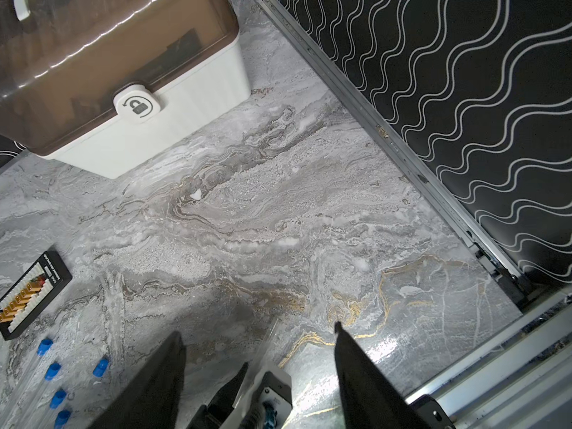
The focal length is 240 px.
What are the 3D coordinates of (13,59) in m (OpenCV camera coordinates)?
(-0.301, -0.160, 0.233)

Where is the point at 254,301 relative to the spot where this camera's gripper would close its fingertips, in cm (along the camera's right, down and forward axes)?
(-4.2, 7.6, 27.5)

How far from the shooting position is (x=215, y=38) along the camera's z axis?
0.946ft

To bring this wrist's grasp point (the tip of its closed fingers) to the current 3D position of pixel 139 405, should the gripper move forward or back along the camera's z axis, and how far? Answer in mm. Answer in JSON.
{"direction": "back", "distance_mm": 39}

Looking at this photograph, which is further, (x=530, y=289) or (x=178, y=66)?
(x=530, y=289)

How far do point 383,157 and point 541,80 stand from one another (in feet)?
0.61

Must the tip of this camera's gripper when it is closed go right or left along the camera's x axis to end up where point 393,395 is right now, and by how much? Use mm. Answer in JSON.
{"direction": "right", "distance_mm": 38}

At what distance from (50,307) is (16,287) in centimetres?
7.0

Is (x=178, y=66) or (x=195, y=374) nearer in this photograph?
(x=178, y=66)

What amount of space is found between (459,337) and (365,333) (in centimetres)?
11.6

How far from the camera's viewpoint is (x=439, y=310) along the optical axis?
0.35 m

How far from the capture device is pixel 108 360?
0.37 m

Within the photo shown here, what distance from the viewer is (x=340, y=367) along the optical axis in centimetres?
9.4

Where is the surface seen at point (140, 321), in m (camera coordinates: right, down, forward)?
(-0.242, 0.166, 0.379)

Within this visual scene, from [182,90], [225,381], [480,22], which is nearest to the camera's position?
[480,22]

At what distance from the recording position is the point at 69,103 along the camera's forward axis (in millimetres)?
264

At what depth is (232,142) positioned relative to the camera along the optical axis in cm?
42.4

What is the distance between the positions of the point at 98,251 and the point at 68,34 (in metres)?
0.32

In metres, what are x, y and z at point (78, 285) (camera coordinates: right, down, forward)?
(-0.376, 0.120, 0.402)

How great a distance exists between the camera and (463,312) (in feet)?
1.13

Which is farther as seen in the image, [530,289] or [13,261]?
[13,261]

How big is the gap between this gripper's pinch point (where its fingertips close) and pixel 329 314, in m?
0.28

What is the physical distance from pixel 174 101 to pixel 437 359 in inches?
19.18

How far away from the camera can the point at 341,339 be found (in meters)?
0.10

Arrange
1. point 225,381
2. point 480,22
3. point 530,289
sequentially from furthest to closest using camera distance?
point 530,289 → point 225,381 → point 480,22

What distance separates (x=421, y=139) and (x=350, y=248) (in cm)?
19.7

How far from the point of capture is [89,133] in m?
0.30
